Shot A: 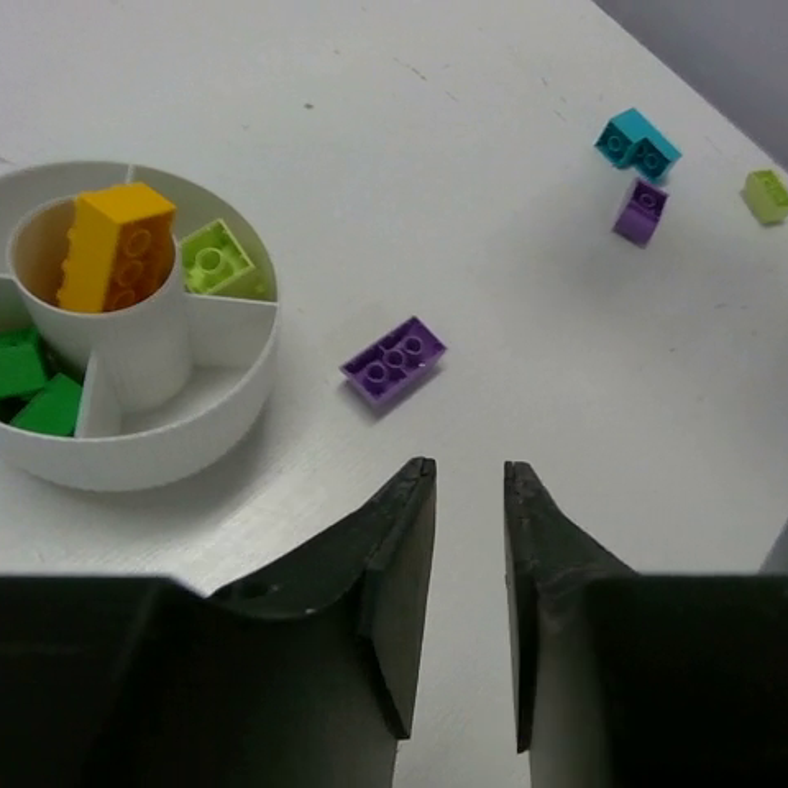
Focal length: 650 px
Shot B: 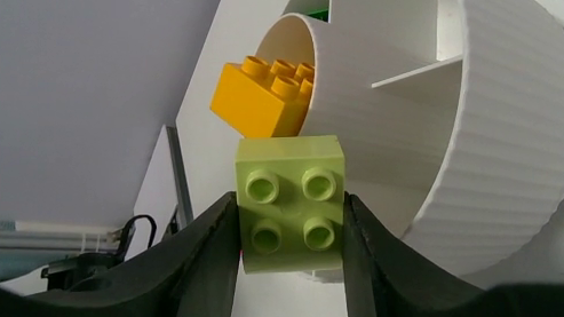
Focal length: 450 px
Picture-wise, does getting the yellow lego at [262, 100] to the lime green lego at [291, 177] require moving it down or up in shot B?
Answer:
Down
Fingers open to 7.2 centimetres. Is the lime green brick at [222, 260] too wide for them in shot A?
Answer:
No
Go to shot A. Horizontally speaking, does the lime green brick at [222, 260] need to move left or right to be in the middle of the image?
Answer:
Right
